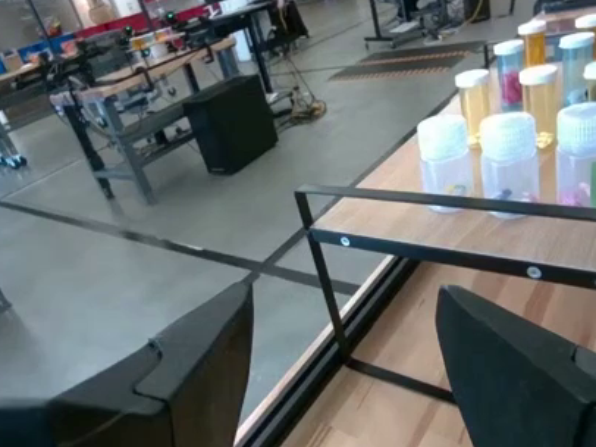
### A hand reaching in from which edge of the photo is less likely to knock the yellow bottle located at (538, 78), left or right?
Left.

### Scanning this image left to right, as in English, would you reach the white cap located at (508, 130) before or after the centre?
After.

